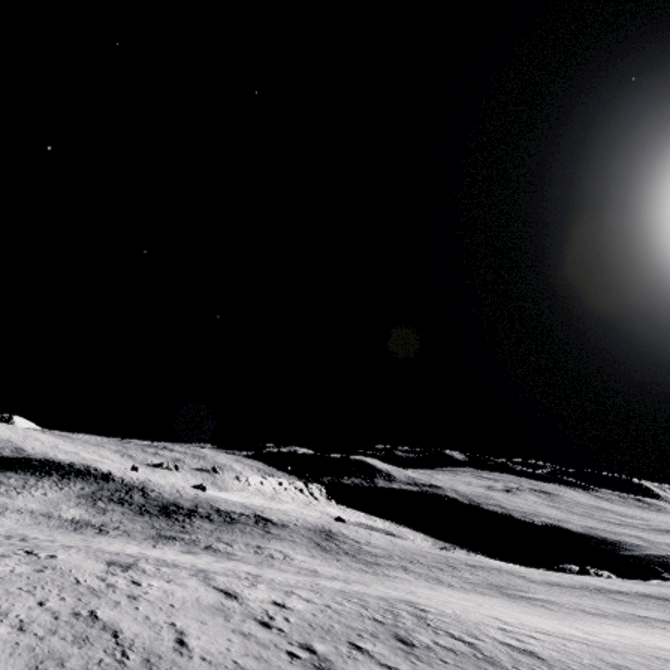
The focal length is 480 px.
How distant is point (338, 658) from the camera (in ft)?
40.7

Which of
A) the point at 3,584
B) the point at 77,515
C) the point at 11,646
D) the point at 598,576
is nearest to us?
the point at 11,646

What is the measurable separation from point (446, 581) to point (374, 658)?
34891mm

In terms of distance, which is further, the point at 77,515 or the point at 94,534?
the point at 77,515

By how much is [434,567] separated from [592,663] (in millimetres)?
36456

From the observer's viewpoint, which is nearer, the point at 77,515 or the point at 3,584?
the point at 3,584

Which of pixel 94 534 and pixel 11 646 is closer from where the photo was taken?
pixel 11 646

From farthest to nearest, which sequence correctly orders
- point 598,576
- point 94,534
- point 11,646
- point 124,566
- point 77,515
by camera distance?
point 598,576, point 77,515, point 94,534, point 124,566, point 11,646

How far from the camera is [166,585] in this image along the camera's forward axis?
1683 centimetres

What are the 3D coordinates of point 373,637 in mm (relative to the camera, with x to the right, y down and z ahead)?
(1208, 9933, 14595)

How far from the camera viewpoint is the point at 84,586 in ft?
49.0

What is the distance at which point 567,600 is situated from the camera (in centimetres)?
4069

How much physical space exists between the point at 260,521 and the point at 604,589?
132 feet

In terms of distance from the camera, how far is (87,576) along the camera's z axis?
16378mm

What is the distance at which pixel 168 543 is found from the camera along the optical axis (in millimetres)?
43343

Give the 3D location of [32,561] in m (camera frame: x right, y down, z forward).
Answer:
(-12.06, 9.19, 17.66)

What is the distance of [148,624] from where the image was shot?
41.2ft

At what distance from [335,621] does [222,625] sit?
430 cm

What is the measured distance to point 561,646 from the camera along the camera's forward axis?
17.9 m

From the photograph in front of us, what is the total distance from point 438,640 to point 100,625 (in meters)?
10.8

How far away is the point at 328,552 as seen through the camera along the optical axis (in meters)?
50.4

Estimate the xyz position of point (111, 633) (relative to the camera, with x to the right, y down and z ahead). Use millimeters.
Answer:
(-5858, 7916, 11521)

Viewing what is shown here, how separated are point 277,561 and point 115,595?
29.9 metres
